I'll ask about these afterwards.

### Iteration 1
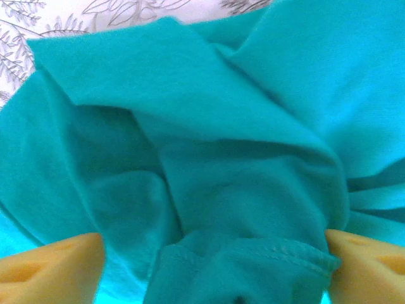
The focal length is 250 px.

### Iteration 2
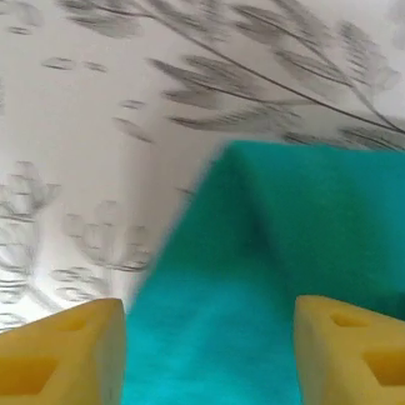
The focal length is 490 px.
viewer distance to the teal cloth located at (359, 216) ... 11cm
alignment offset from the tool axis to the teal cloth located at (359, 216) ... 3cm right and 1cm up

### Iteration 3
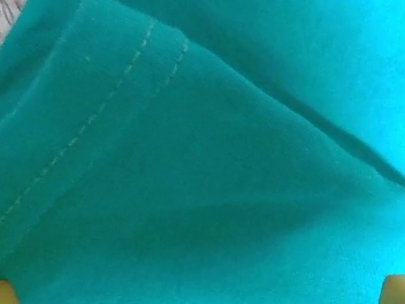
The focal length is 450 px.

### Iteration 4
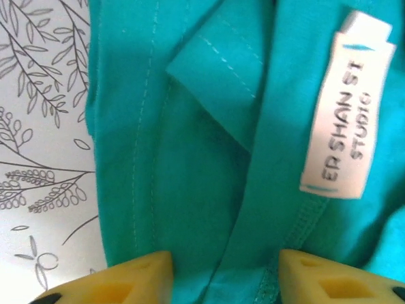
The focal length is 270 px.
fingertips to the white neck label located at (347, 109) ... 6cm
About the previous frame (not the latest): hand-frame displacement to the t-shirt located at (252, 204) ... 2cm right, 1cm up and 3cm forward
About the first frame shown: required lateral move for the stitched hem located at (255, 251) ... Right
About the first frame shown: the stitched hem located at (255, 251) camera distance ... 7cm
